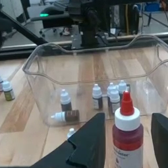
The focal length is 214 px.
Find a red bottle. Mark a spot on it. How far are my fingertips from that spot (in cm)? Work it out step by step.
Where the fingertips would meet: at (128, 120), depth ~ 10.9 cm
Red bottle: at (126, 142), depth ~ 22.6 cm
Forward = object depth - fingertip depth = 22.6 - 10.9 = 11.7 cm
Right of the fingertips ~ 0.9 cm
Down from the fingertips ~ 4.4 cm
Distance = sqrt(forward**2 + right**2 + down**2) = sqrt(11.7**2 + 0.9**2 + 4.4**2) = 12.5 cm
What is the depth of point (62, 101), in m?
0.330
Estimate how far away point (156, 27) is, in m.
3.167
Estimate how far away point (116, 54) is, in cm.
42.4
